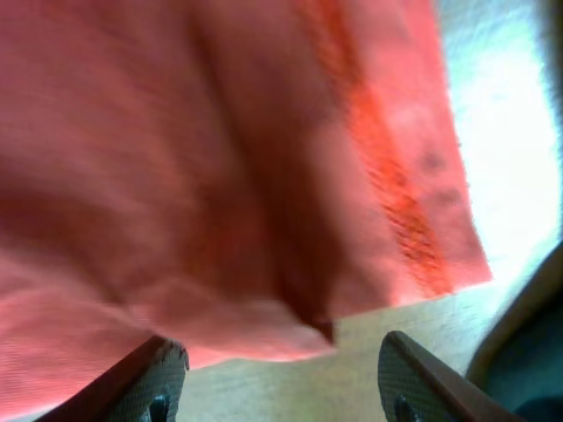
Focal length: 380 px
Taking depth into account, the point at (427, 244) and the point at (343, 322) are 35 millimetres apart.
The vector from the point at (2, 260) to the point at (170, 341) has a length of 45 millimetres.
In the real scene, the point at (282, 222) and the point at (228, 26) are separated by 42 millimetres, point to point.
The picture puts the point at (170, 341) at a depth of 87 millimetres.
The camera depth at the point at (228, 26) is 61 millimetres.
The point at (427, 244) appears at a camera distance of 90 millimetres.
